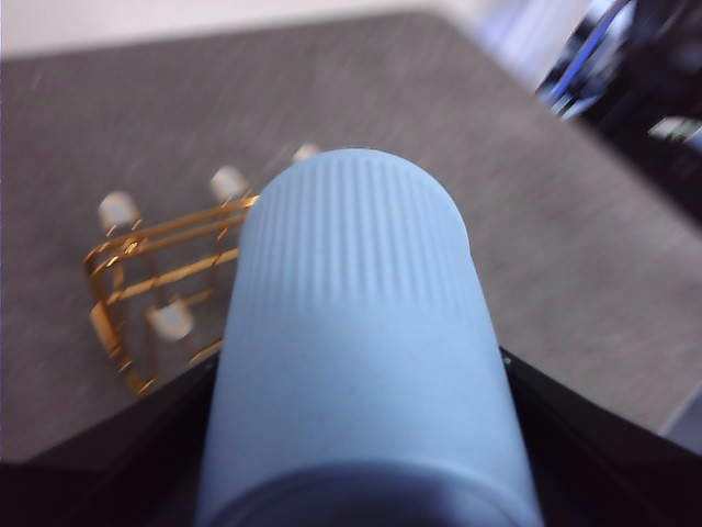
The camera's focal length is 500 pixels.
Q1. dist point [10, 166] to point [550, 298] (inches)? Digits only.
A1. 24.7

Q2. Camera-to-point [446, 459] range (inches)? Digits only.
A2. 3.0

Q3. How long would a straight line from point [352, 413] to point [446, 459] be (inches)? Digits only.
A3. 0.6

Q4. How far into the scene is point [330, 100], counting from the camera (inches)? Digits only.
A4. 28.8

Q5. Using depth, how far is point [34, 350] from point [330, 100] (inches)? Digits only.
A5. 19.6

